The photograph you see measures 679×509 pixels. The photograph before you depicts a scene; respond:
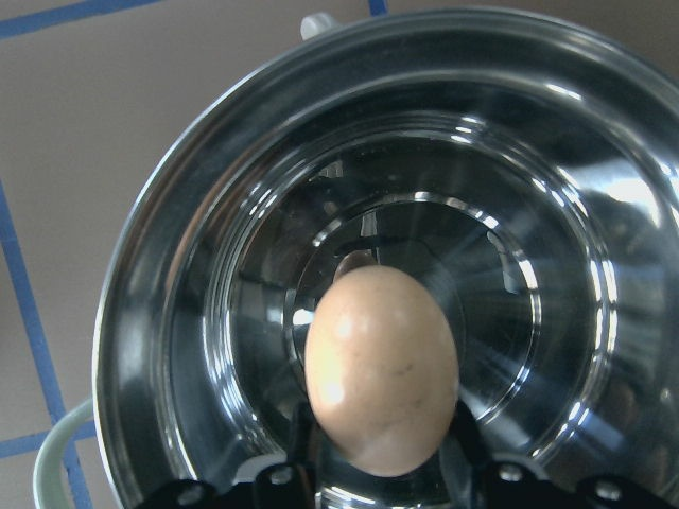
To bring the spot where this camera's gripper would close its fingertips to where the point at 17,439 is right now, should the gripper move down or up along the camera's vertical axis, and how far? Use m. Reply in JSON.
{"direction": "down", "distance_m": 0.055}

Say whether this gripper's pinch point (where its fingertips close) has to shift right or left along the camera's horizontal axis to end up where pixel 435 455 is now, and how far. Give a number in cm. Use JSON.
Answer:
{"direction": "right", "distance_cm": 2.6}

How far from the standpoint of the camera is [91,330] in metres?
0.293

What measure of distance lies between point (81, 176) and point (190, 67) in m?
0.090

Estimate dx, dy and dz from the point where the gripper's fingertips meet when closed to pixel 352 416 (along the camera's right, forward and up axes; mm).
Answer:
(-10, -30, 15)

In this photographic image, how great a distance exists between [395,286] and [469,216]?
12.9 cm

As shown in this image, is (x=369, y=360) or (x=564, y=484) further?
(x=564, y=484)

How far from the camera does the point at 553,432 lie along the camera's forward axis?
0.244m

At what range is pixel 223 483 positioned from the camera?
7.53 inches

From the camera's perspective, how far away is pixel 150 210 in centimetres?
15.8

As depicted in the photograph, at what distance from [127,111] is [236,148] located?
0.151m

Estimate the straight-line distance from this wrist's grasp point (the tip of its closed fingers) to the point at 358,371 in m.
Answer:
0.041

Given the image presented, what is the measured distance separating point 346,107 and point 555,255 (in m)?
0.138

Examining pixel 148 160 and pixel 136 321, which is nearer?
pixel 136 321

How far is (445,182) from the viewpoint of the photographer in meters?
0.248

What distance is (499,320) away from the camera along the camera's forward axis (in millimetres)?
263

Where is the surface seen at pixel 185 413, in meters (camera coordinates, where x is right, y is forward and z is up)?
(-0.062, 0.190, -0.062)

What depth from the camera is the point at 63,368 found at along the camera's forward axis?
29.4cm

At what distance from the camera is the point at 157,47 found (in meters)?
0.282

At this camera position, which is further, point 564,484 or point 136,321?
point 564,484

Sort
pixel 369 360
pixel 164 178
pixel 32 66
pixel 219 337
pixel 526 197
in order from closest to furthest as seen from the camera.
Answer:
pixel 369 360 < pixel 164 178 < pixel 219 337 < pixel 526 197 < pixel 32 66

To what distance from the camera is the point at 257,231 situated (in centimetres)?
22.0

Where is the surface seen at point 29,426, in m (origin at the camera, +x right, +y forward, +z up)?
(-0.191, 0.296, -0.105)

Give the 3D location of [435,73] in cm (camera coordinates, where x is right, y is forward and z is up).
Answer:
(3.3, 17.5, 6.4)

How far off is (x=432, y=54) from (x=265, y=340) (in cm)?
15.1

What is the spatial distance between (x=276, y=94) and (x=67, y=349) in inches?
8.73

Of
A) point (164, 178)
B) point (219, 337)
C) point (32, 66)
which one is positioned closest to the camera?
point (164, 178)
